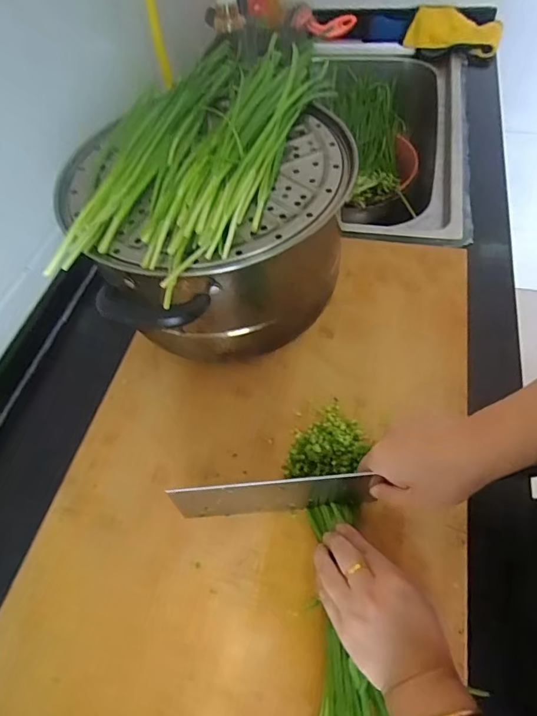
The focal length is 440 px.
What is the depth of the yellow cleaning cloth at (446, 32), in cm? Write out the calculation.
Edges: (409, 25), (502, 37)
Real span ≈ 19.3 cm
Span in pixels = √((502 − 409)² + (37 − 25)²) = 94 px
Depth = focal length × real span / span in pixels = 440 × 19.3 / 94 = 90.3 cm
